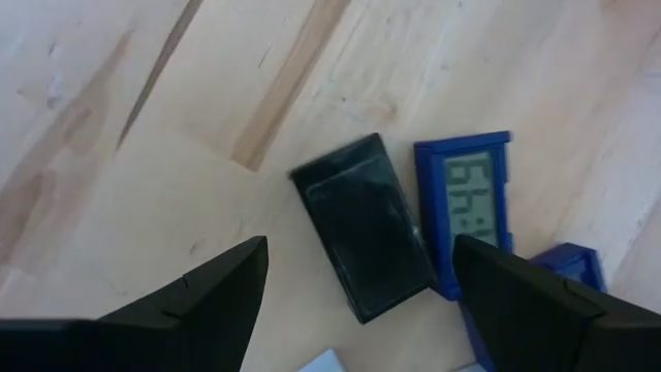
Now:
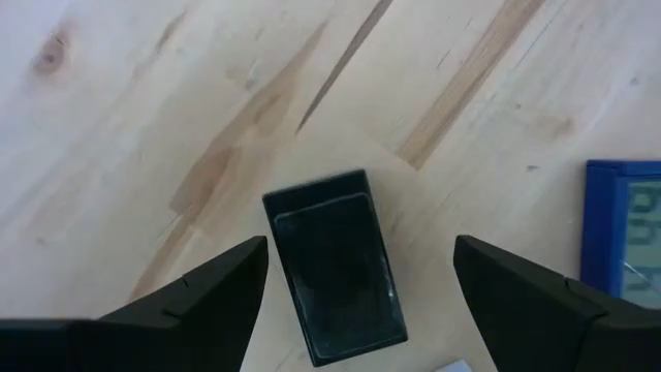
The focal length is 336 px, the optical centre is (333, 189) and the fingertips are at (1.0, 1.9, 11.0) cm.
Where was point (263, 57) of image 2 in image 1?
[63, 72]
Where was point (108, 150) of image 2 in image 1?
out of view
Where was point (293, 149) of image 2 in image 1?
[118, 165]
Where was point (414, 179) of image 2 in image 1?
[253, 181]
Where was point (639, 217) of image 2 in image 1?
[460, 188]
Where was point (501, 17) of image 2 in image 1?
[315, 12]
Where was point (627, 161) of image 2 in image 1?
[446, 140]
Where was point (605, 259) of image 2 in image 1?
[436, 231]
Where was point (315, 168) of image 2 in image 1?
[147, 184]
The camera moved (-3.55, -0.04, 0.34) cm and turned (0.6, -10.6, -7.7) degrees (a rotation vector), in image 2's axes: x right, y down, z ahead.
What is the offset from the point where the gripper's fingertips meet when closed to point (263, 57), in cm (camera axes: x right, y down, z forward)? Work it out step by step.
Same point in image 1: (63, 72)
Lens distortion: small
With the camera's turn undone = (63, 72) rotated by (-0.6, 10.6, 7.7) degrees = (169, 62)
Disparity in x = 169 - 263 = -94 px
Pixels from centre = 169 - 333 = -164 px
Depth = (focal length * move right - pixels from centre * move ahead) / disparity = (336 * (-3.55) - (-164) * 0.34) / (-94) = (-1192.8 - (-55.76)) / (-94) = -1137.04 / (-94) = 12.1 cm
Right of the camera = (x - centre x) * depth / focal length = (263 - 333) * 12.1 / 336 = -2.5 cm
Down from the camera = (y - centre y) * depth / focal length = (57 - 189) * 12.1 / 336 = -4.8 cm
Offset = (right, down, depth) - fingertips = (-2.5, -4.8, 12.1) - (1.0, 1.9, 11.0) = (-3.5, -6.7, 1.1) cm
If I closed now, would that point be between the fingertips? no
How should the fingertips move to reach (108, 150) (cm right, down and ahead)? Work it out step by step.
Same point in image 1: out of view, so can't triangulate
Estimated depth ~ 11.9 cm
Right of the camera = (x - centre x) * depth / focal length = (108 - 333) * 11.9 / 336 = -8.0 cm
Down from the camera = (y - centre y) * depth / focal length = (150 - 189) * 11.9 / 336 = -1.4 cm
Offset = (right, down, depth) - fingertips = (-8.0, -1.4, 11.9) - (1.0, 1.9, 11.0) = (-9.0, -3.3, 0.9) cm
If I closed now, would that point be between the fingertips? no
